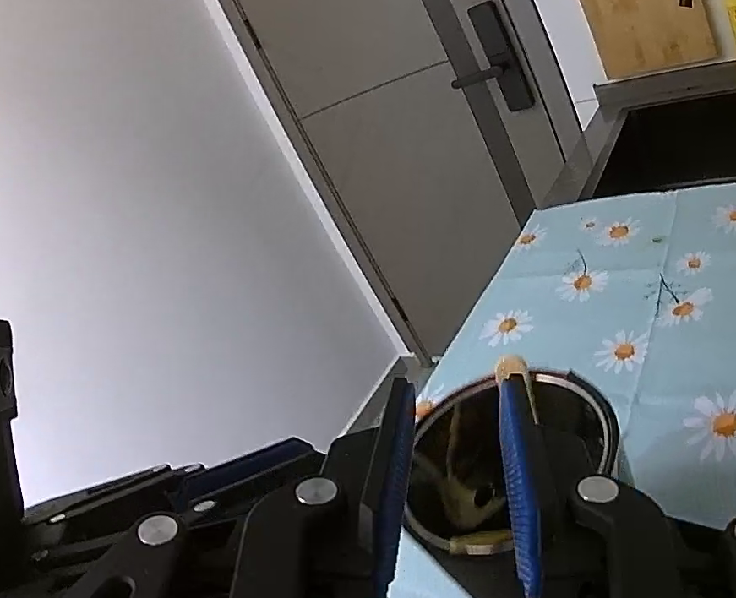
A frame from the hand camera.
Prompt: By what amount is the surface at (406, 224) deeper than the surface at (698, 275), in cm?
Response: 119.7

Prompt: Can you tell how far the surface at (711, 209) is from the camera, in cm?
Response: 52.3

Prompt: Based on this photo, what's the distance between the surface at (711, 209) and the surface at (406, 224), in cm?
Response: 116.8

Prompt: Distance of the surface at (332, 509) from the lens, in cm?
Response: 7.9

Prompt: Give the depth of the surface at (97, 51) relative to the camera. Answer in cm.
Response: 121.0

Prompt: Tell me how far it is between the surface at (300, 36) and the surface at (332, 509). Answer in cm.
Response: 154.5

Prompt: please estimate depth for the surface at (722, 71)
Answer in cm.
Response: 78.2

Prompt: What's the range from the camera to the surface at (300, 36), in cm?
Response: 138.6

